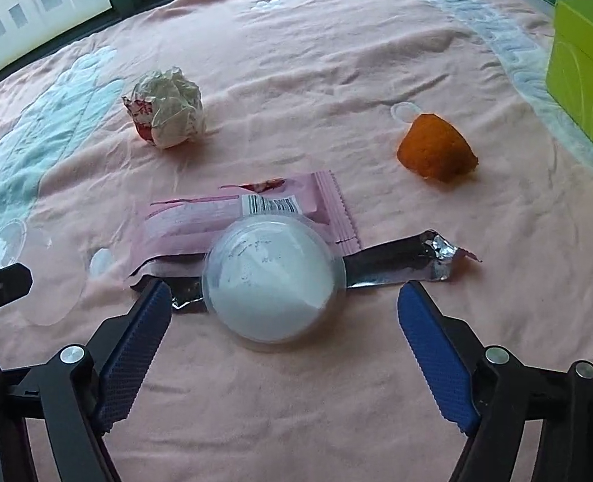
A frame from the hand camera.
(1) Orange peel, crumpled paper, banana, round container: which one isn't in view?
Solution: Banana
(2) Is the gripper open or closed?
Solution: Open
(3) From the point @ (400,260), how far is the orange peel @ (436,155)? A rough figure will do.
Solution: 3 in
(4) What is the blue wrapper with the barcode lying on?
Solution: The wrapper is pink; it's on a cloth.
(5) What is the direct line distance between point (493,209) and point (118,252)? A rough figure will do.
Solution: 9 in
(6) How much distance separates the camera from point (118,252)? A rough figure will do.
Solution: 8 in
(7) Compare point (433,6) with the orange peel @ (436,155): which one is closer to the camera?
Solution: the orange peel @ (436,155)
